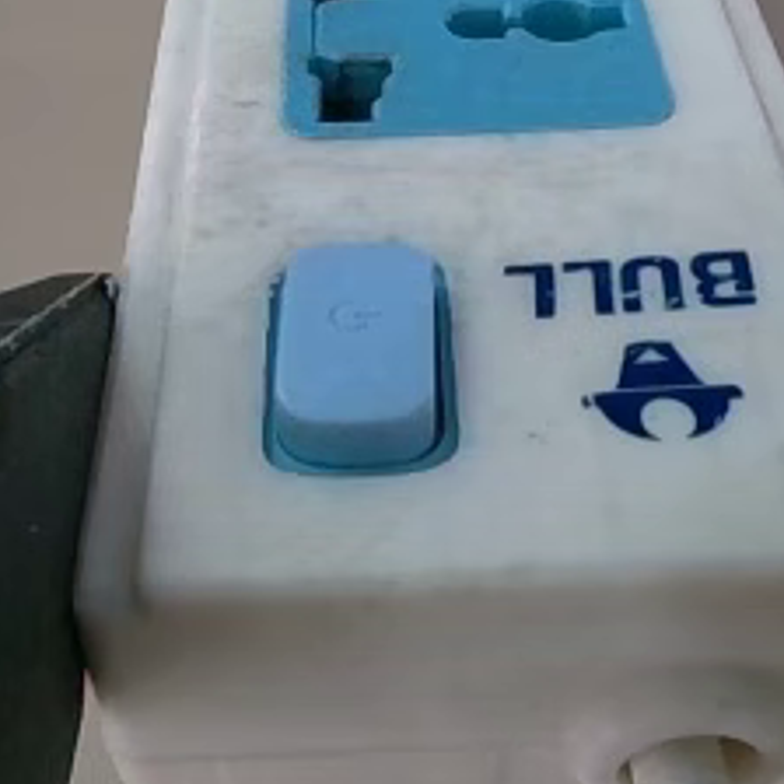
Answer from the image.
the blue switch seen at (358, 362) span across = 1.2 cm
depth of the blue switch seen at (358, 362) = 9.0 cm
